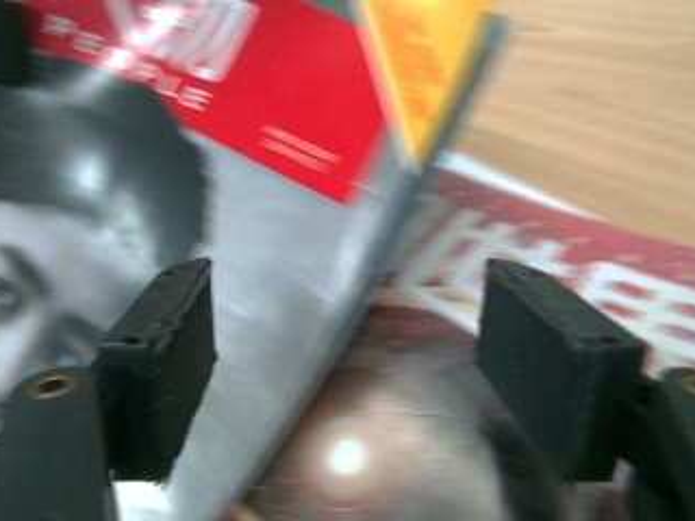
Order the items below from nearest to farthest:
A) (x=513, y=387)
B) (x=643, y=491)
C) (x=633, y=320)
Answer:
(x=643, y=491) < (x=513, y=387) < (x=633, y=320)

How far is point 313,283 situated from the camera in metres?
0.128

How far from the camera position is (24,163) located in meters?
0.145

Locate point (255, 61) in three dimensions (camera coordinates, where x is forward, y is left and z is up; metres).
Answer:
(0.134, 0.027, 0.057)

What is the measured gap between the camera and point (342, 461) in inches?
4.62

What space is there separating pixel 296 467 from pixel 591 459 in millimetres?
71

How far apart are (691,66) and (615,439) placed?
24.4cm

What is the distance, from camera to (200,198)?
0.136 m

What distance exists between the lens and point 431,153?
123mm

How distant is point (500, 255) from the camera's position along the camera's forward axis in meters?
0.150

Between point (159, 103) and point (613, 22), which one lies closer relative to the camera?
point (159, 103)

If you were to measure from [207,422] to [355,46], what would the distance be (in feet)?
0.354

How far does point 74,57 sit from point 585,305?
6.21 inches

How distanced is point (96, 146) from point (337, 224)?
83mm

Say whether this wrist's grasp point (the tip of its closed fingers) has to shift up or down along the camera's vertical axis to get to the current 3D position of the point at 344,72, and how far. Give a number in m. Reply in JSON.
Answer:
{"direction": "up", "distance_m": 0.058}

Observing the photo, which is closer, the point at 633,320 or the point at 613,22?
the point at 633,320

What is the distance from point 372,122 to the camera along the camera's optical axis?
5.00 inches

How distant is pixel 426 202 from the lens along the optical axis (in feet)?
0.559

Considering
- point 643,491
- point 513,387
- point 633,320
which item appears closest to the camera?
point 643,491

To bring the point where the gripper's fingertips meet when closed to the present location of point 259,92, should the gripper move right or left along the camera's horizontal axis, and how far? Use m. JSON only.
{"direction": "left", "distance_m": 0.024}

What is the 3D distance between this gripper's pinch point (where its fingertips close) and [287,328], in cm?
2.4

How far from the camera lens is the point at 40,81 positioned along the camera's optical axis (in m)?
0.145

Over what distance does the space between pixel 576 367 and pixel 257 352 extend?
0.264ft

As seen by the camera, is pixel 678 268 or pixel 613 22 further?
pixel 613 22

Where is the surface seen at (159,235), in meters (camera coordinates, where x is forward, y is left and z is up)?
(0.138, 0.057, 0.008)

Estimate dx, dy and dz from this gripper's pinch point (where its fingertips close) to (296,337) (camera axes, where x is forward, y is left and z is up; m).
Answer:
(0.013, 0.013, -0.014)

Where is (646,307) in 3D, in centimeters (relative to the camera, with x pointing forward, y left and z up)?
(12.8, -7.7, -1.2)
